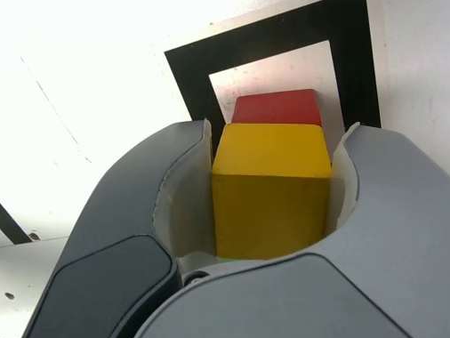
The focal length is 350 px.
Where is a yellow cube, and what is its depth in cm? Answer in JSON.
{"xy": [270, 168], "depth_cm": 11.5}
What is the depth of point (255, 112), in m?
0.165
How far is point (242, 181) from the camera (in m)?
0.114
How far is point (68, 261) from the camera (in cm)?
7.2
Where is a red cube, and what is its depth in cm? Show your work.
Location: (290, 106)
Opposite edges: (235, 104), (317, 107)
Size in pixels = √((317 − 235)² + (107 − 104)²) = 82 px
Physical size ≈ 4.0 cm
Distance = focal length × physical size / size in pixels = 350 × 4.0 / 82 = 17.1 cm
